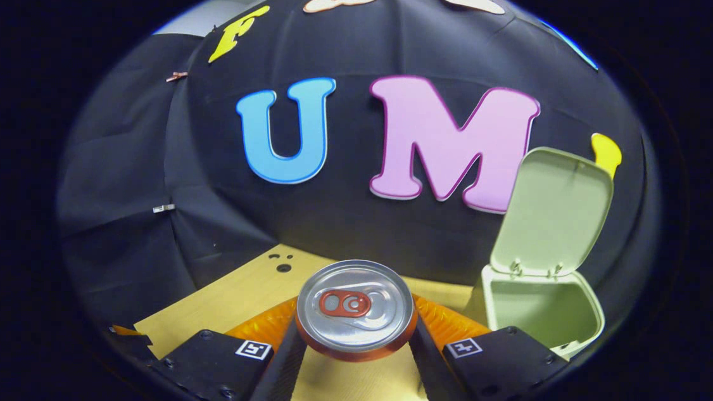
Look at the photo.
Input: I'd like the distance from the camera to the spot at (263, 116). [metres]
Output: 0.46 m
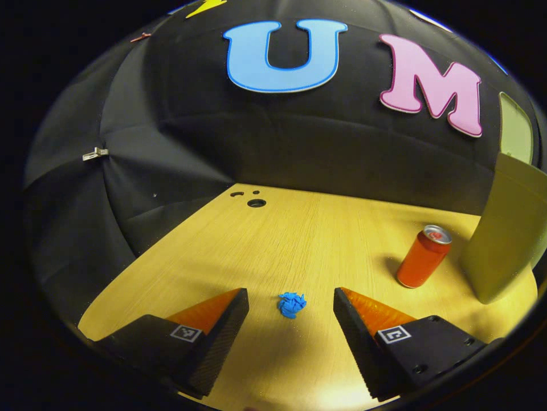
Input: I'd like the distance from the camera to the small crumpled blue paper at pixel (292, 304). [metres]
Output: 0.21 m
